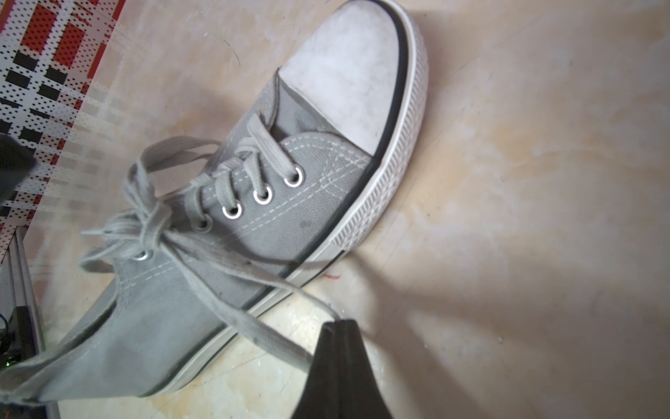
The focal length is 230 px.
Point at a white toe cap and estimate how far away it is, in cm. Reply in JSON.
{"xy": [340, 70], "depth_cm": 9.9}
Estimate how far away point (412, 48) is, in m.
0.095
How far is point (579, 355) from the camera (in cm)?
7.9
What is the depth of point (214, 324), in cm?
12.3
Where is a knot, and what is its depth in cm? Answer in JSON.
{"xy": [157, 221], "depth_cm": 9.8}
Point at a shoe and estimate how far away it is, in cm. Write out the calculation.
Pixel: (213, 249)
Edges: (134, 164), (318, 274)
Size in pixels = √((318 − 134)² + (274 − 164)²) = 214 px
True size ≈ 9.6 cm
Distance = focal length × true size / size in pixels = 230 × 9.6 / 214 = 10.3 cm
